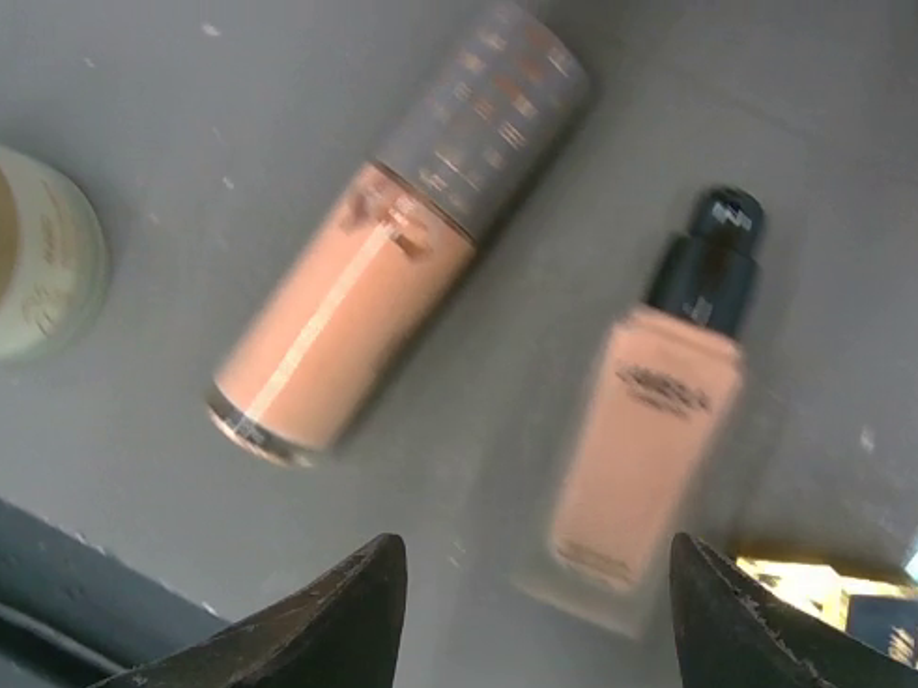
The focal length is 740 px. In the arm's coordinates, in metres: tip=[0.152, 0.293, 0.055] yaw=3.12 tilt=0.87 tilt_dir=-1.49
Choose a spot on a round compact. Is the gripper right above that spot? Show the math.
Round compact: pixel (12, 245)
Spot straight below the gripper: (545, 540)
Offset right in the picture ≈ -0.125 m
Offset up in the picture ≈ 0.066 m
Picture right, in the arm's axes = (cos(yaw), sin(yaw)) = (cos(3.12), sin(3.12)) = (-1.000, 0.022)
Picture up, in the arm's axes = (-sin(yaw), cos(yaw)) = (-0.022, -1.000)
Move = offset right × picture right + offset up × picture up = -0.125 × (-1.000, 0.022) + 0.066 × (-0.022, -1.000) = (0.124, -0.069) m
Target = tip + move = (0.152, 0.293) + (0.124, -0.069) = (0.276, 0.224) m
Length of the move = √(0.124² + (-0.069)²) = 0.142 m
Lined up (within 0.02 m)? 0.142 ≥ 0.02, so no
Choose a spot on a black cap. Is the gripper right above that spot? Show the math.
Black cap: pixel (703, 277)
Spot straight below the gripper: (545, 540)
Offset right in the picture ≈ 0.034 m
Offset up in the picture ≈ 0.060 m
Picture right, in the arm's axes = (cos(yaw), sin(yaw)) = (cos(3.12), sin(3.12)) = (-1.000, 0.022)
Picture up, in the arm's axes = (-sin(yaw), cos(yaw)) = (-0.022, -1.000)
Move = offset right × picture right + offset up × picture up = 0.034 × (-1.000, 0.022) + 0.060 × (-0.022, -1.000) = (-0.035, -0.059) m
Target = tip + move = (0.152, 0.293) + (-0.035, -0.059) = (0.117, 0.234) m
Length of the move = √((-0.035)² + (-0.059)²) = 0.069 m
Lined up (within 0.02 m)? 0.069 ≥ 0.02, so no
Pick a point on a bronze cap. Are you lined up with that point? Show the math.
Bronze cap: pixel (483, 113)
Spot straight below the gripper: (545, 540)
Offset right in the picture ≈ -0.015 m
Offset up in the picture ≈ 0.096 m
Picture right, in the arm's axes = (cos(yaw), sin(yaw)) = (cos(3.12), sin(3.12)) = (-1.000, 0.022)
Picture up, in the arm's axes = (-sin(yaw), cos(yaw)) = (-0.022, -1.000)
Move = offset right × picture right + offset up × picture up = -0.015 × (-1.000, 0.022) + 0.096 × (-0.022, -1.000) = (0.013, -0.096) m
Target = tip + move = (0.152, 0.293) + (0.013, -0.096) = (0.165, 0.197) m
Length of the move = √(0.013² + (-0.096)²) = 0.097 m
Lined up (within 0.02 m)? 0.097 ≥ 0.02, so no
